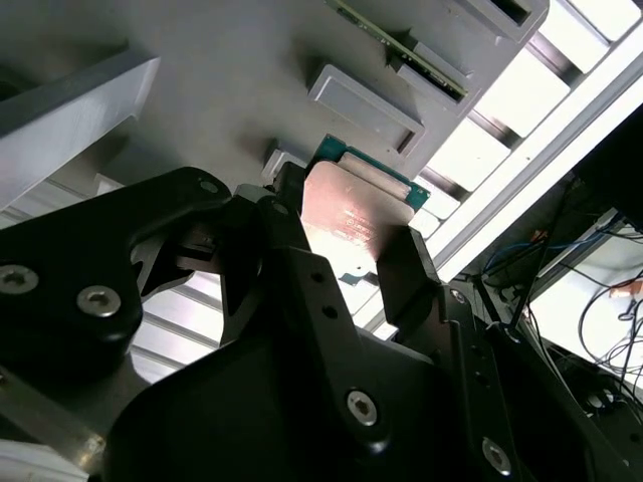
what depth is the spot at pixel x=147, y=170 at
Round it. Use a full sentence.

The distance from the camera to the spot at pixel x=147, y=170 is 20 cm.

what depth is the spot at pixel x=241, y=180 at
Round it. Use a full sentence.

The distance from the camera to the spot at pixel x=241, y=180 is 22 cm.

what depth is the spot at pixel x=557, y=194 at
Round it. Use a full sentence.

The distance from the camera to the spot at pixel x=557, y=194 is 117 cm.

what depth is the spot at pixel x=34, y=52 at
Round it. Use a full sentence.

The distance from the camera to the spot at pixel x=34, y=52 is 19 cm.

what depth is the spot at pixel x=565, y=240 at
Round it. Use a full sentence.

The distance from the camera to the spot at pixel x=565, y=240 is 106 cm.

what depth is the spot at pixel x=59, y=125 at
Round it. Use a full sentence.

The distance from the camera to the spot at pixel x=59, y=125 is 13 cm.

